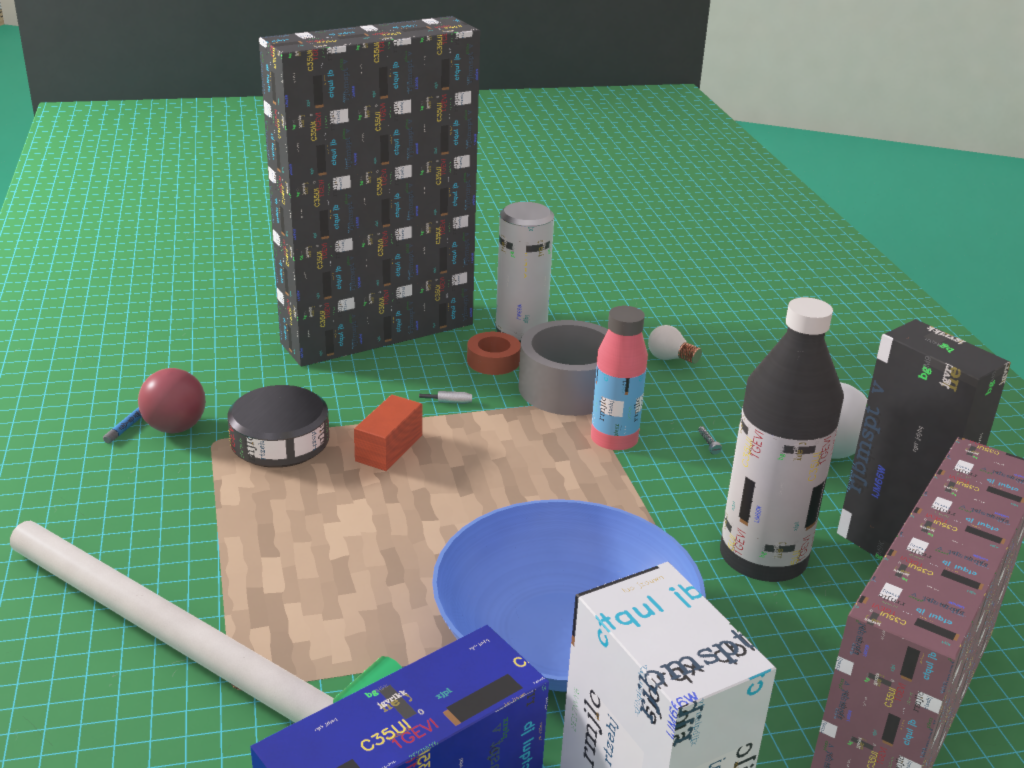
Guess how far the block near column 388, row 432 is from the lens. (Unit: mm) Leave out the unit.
998
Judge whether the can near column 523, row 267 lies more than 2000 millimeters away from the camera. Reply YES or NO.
NO.
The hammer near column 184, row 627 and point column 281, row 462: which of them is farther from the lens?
point column 281, row 462
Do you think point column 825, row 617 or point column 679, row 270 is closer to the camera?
point column 825, row 617
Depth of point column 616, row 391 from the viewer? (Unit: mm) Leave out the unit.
1020
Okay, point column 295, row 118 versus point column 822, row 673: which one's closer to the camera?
point column 822, row 673
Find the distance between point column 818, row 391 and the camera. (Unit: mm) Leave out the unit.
830
